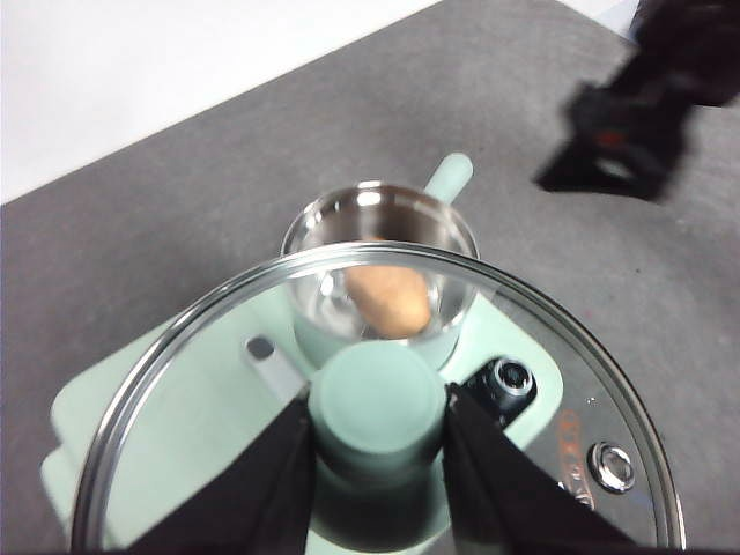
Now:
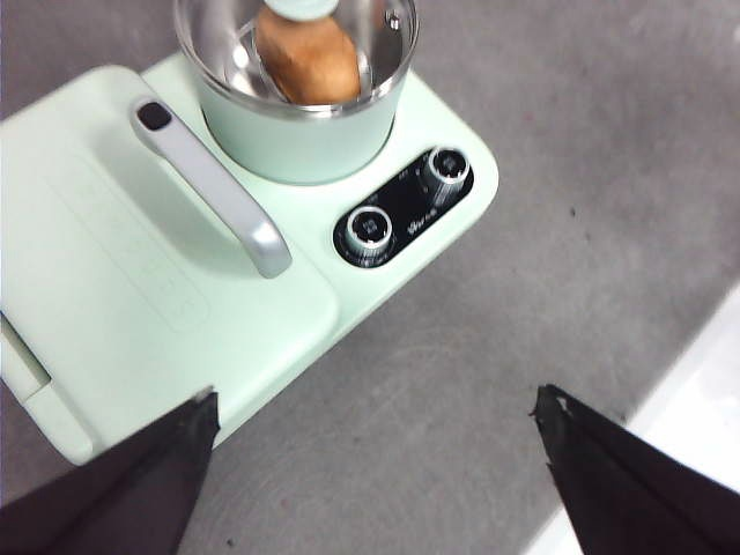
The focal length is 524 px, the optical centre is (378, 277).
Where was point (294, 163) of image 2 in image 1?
hidden
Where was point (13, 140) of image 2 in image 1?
[139, 364]
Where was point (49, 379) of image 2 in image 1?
out of view
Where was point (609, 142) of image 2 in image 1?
[671, 338]
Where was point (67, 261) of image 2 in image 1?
[173, 478]
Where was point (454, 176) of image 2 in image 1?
[520, 386]
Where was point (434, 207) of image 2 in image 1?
[502, 414]
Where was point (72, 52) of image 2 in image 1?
[187, 271]
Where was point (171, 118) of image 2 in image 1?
[273, 348]
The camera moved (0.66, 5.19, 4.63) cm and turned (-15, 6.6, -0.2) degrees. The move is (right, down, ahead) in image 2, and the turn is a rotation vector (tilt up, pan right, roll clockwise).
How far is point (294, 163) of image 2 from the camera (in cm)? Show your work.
In image 1: hidden, so can't triangulate
Depth ~ 37.1 cm
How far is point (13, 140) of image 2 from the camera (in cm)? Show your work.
In image 1: (139, 364)
Lens distortion: small
With the camera's turn undone = (139, 364) rotated by (15, -6.6, 0.2) degrees = (64, 226)
Shift in y = 226 - 140 = 86 px
Pixels from centre = 226 - 277 = -51 px
Depth = (focal length * move down - pixels from centre * move ahead) / shift = (524 * 5.19 - (-51) * 4.63) / 86 = (2719.56 - (-236.13)) / 86 = 2955.69 / 86 = 34.4 cm
